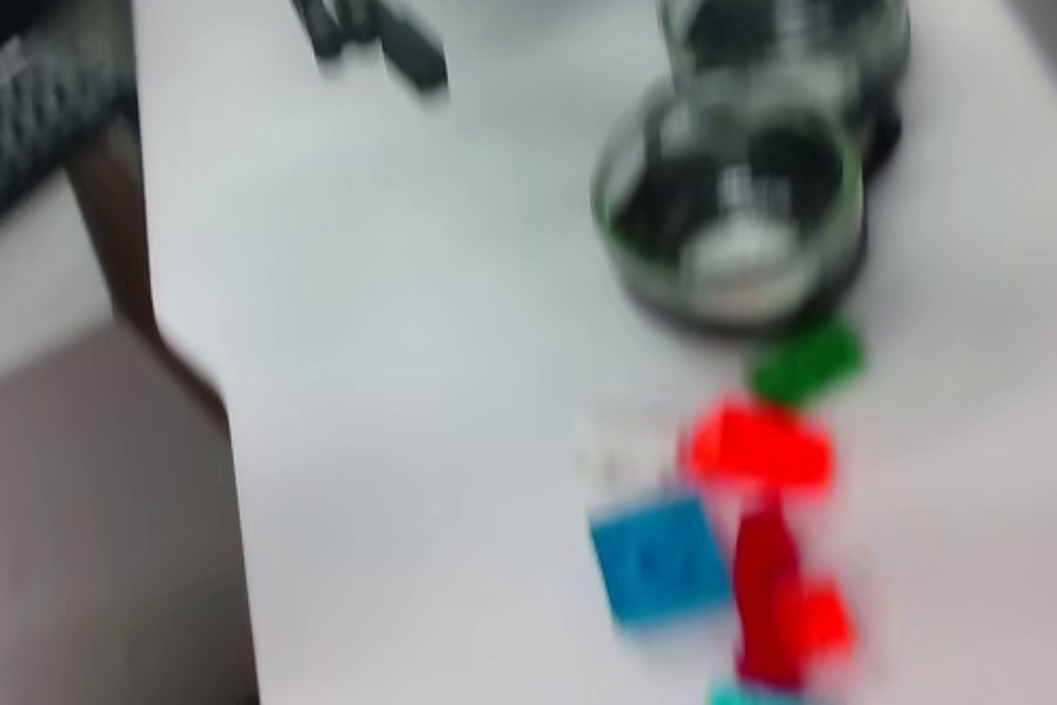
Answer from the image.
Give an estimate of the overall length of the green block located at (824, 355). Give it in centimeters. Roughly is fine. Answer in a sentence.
From one end to the other, the green block located at (824, 355) is roughly 3 cm.
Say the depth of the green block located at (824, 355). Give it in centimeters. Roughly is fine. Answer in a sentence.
From the look of it, the green block located at (824, 355) is 36 cm from the camera.
